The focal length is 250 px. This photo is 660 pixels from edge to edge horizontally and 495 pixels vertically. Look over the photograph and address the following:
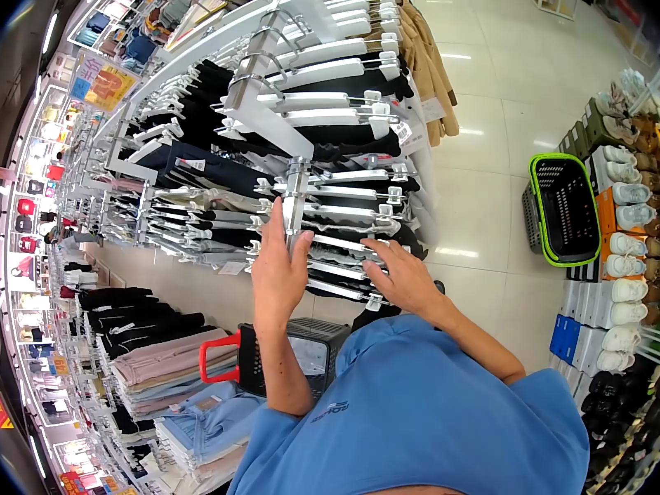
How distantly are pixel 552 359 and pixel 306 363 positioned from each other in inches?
62.00

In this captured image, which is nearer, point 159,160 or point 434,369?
point 434,369

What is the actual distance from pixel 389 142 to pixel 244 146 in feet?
0.86

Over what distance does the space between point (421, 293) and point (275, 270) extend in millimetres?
218

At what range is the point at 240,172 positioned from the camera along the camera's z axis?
71.4 cm

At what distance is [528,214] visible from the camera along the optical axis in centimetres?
107.4

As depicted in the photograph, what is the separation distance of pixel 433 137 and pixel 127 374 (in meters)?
1.66

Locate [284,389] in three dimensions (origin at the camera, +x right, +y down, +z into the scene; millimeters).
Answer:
(-71, 223, 349)

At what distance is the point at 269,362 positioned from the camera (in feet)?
1.08

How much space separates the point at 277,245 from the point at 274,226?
3.0 cm

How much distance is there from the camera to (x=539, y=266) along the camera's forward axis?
46.24 inches

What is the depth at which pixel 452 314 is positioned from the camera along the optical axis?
35.3 centimetres

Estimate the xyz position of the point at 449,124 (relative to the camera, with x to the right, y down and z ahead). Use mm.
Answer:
(330, -341, 587)

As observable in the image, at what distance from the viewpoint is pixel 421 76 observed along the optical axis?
400 millimetres

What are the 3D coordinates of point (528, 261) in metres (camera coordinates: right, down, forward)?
(1.214, 0.085, 1.195)

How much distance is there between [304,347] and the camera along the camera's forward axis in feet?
4.62

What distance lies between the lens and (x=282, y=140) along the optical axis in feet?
1.05

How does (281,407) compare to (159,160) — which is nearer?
(281,407)

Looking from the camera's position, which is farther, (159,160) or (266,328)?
(159,160)

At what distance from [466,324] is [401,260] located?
151 millimetres

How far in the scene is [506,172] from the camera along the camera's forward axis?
4.140 feet
